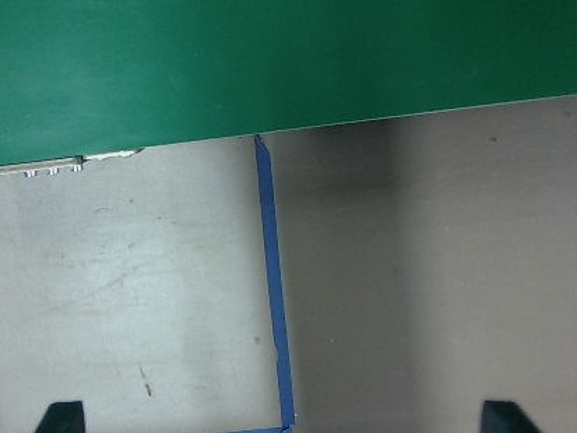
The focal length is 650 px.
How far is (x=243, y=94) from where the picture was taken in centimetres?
37.2

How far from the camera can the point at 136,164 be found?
445 mm

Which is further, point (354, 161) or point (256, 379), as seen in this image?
point (256, 379)

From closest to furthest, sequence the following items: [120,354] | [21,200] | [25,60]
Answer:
[25,60], [21,200], [120,354]

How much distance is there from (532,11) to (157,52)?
217mm

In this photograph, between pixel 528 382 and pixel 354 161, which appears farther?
pixel 528 382

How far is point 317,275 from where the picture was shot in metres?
0.471

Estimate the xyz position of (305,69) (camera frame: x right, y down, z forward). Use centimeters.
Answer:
(1.0, -8.5, 37.2)

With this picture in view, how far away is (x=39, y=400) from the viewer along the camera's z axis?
1.566ft

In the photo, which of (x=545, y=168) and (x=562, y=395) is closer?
(x=545, y=168)

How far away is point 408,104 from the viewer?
380 mm

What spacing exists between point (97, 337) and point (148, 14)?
0.239 metres

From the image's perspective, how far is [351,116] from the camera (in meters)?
0.379

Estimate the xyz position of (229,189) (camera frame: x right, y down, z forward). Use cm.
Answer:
(-4.1, -1.9, 45.3)

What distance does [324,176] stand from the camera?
456 millimetres

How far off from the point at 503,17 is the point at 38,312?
0.366m

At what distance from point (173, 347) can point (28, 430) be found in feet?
0.423

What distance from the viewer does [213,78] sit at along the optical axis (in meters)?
0.370

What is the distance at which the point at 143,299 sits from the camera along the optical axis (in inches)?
18.35

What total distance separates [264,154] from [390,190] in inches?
3.62

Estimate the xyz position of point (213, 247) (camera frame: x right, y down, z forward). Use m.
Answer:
(-0.054, 0.022, 0.461)

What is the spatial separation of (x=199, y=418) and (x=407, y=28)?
1.029 ft

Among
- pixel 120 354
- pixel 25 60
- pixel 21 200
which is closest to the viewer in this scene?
pixel 25 60
